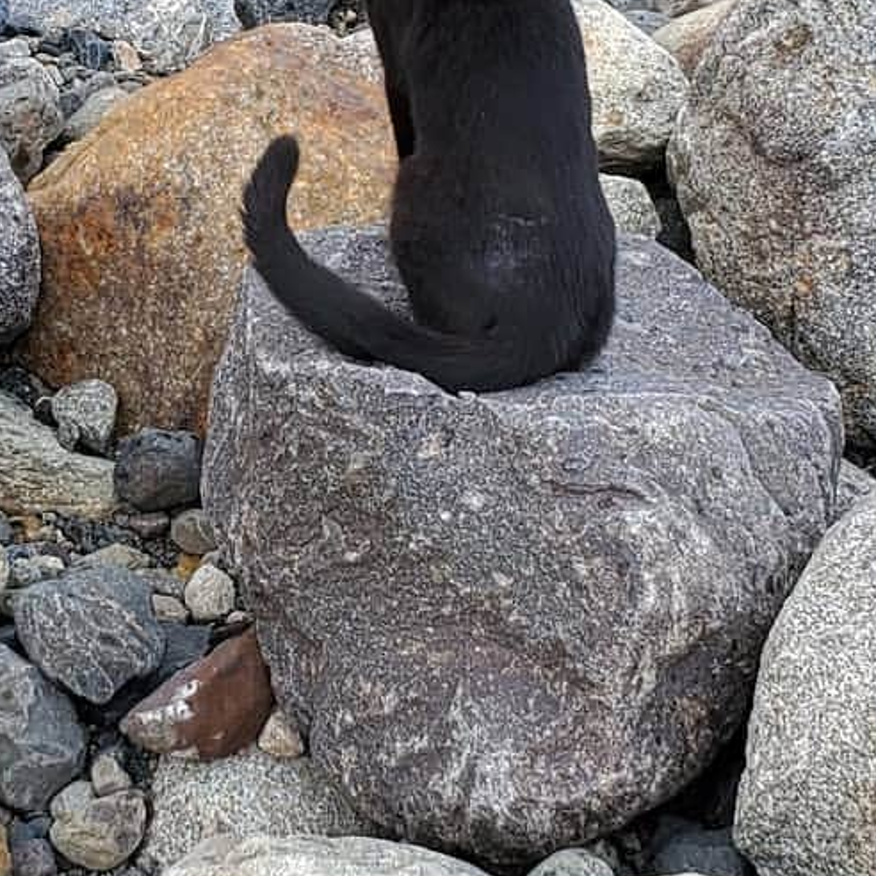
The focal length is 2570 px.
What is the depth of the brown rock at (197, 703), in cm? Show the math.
Endpoints: (129, 742), (261, 651)
True size: about 26.4 cm
Size in pixels = sqrt((261 - 129)^2 + (742 - 651)^2) = 160 px
Distance from the camera = focal length * true size / size in pixels = 2570 * 26.4 / 160 = 424.1 cm
